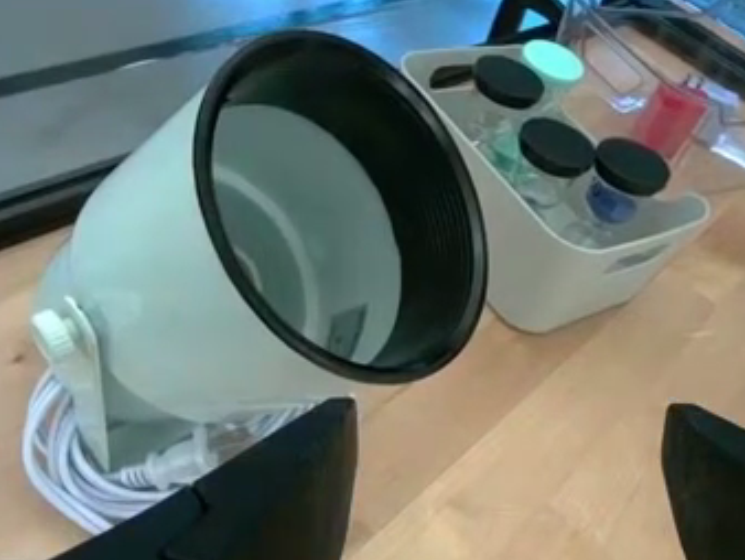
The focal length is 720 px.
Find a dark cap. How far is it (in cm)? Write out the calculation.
Pixel: (554, 146)
Edge pixels: (520, 130), (589, 165)
Span in the image = √((589 - 520)² + (165 - 130)²) = 77 px
Real span ≈ 4.3 cm
Depth = focal length · real span / span in the image = 720 · 4.3 / 77 = 40.2 cm
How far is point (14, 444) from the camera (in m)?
0.30
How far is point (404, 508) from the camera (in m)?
0.34
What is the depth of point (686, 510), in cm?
9.6
